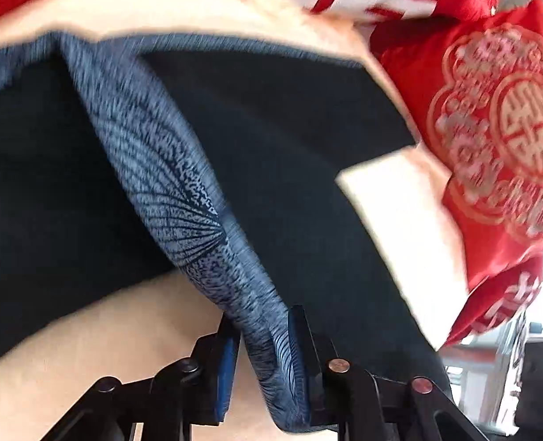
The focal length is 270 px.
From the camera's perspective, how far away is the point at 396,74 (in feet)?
1.085

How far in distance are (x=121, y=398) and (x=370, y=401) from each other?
6.7 centimetres

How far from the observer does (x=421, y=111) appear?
0.311 metres

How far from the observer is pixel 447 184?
30.4cm

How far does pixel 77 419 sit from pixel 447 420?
95 mm

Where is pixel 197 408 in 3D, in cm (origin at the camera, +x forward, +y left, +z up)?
(5.7, 1.9, -4.9)

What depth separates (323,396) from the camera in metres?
0.063

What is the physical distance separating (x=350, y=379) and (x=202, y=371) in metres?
0.043

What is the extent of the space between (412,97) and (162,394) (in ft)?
1.337

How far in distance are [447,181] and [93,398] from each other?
39.0cm

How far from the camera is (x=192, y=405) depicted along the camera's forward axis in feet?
0.190

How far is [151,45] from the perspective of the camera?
154 millimetres

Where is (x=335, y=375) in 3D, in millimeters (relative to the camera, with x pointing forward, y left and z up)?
(67, -18, -43)

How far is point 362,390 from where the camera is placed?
0.059 meters

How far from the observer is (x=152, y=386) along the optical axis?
0.059 meters

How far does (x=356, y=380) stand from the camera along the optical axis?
63mm

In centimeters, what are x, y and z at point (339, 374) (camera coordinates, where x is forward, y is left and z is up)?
(6.6, -2.0, -4.3)
